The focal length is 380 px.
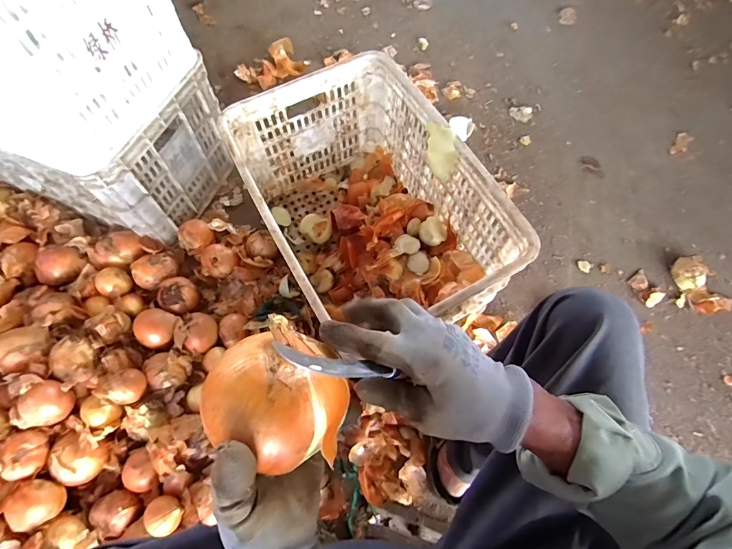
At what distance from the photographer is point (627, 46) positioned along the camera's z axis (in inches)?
41.97

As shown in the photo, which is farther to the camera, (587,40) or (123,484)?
(587,40)

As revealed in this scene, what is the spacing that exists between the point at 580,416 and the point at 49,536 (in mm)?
806

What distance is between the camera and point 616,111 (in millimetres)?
1001

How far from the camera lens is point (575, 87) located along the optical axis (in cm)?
104.4

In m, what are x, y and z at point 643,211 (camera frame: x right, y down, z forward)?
(0.633, -0.145, 0.878)

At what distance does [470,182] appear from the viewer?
676mm

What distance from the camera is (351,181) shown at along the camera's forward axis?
94.4 centimetres

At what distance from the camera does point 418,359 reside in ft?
0.914

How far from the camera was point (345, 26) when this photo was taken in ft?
3.830

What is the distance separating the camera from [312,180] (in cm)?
95.8

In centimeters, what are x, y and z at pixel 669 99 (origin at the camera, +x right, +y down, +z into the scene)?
(77.5, -44.8, 98.4)

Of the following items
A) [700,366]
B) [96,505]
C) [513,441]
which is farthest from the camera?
[700,366]

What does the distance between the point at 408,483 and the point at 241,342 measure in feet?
1.834

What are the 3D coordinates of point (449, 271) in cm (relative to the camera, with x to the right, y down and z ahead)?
(16.7, -0.6, 77.1)

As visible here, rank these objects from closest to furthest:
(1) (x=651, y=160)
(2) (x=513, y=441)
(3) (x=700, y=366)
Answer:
(2) (x=513, y=441), (3) (x=700, y=366), (1) (x=651, y=160)

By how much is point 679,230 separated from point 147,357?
1.149 meters

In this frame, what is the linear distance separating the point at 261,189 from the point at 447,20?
0.824 metres

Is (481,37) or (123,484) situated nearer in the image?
(123,484)

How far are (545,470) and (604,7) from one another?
4.487ft

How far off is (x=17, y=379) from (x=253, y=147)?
57.9 cm

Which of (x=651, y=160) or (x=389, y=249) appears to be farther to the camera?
(x=651, y=160)

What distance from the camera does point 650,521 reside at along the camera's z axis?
0.986 feet
